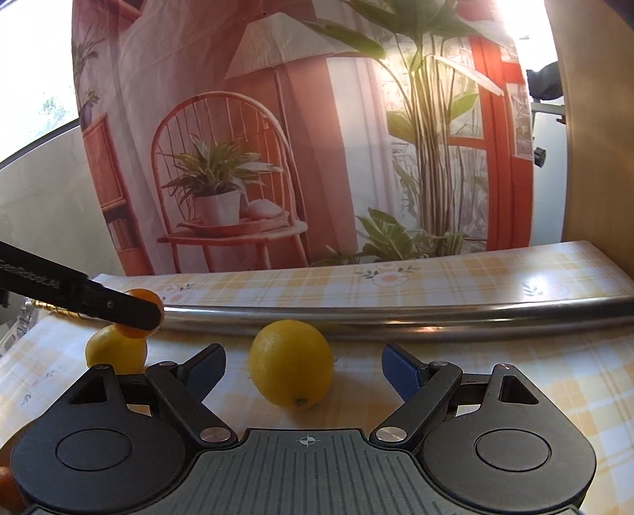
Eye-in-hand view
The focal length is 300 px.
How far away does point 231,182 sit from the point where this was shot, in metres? 0.665 m
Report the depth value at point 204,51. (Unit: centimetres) 52.4 cm
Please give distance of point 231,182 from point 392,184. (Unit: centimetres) 36.3 cm
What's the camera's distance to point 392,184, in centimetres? 57.0 cm
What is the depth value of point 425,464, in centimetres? 4.4 cm
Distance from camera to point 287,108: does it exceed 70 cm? no
